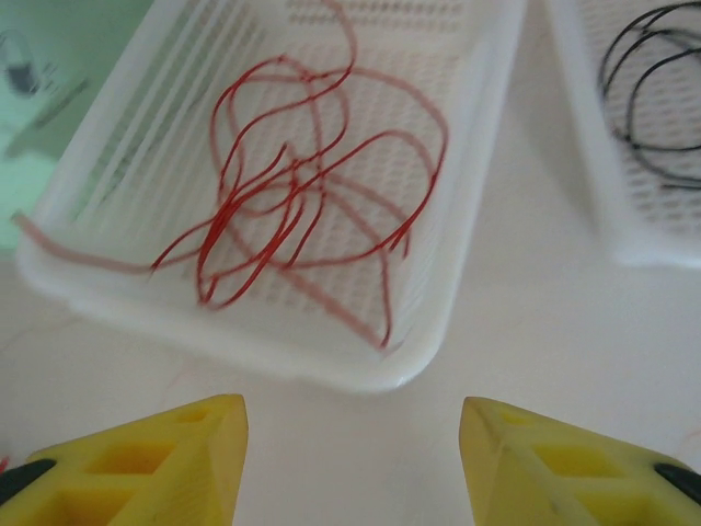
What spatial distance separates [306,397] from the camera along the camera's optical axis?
0.30 meters

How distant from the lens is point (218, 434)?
0.251ft

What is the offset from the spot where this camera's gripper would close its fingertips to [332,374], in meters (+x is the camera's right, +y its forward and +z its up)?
(-0.009, 0.104, -0.017)

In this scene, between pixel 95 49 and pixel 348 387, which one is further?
pixel 95 49

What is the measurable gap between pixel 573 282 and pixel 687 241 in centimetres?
10.8

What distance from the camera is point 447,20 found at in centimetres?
36.7

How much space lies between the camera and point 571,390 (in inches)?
10.53

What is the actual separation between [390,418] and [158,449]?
0.23m

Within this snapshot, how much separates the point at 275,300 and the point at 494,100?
20.0cm

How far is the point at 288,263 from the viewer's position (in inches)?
12.97

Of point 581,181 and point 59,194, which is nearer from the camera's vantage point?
point 59,194

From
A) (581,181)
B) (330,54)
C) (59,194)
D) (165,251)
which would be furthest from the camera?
(330,54)

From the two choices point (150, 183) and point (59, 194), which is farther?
point (150, 183)

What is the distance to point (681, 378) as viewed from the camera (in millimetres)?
258

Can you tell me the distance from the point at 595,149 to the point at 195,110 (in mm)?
302

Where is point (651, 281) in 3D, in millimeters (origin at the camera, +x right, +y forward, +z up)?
(200, 281, -12)

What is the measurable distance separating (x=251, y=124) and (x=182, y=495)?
1.180 ft

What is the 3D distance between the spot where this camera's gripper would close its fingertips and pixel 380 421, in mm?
203

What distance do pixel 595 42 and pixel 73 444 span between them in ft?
1.41

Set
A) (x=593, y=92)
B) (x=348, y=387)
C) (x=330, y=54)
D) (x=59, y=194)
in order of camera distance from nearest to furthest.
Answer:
(x=348, y=387) → (x=593, y=92) → (x=59, y=194) → (x=330, y=54)

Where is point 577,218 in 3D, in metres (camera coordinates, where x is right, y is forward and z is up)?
(0.164, 0.306, 0.032)

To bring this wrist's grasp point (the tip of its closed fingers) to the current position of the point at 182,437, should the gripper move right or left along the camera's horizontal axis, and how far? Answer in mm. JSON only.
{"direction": "left", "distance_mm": 29}

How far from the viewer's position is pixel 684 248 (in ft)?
0.60

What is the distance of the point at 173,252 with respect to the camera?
13.69 inches

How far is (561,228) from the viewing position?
0.31 meters

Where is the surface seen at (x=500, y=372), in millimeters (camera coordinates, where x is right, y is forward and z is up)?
(99, 280, -71)

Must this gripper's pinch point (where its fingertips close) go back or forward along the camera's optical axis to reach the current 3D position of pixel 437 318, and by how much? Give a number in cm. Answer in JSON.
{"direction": "forward", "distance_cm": 10.2}
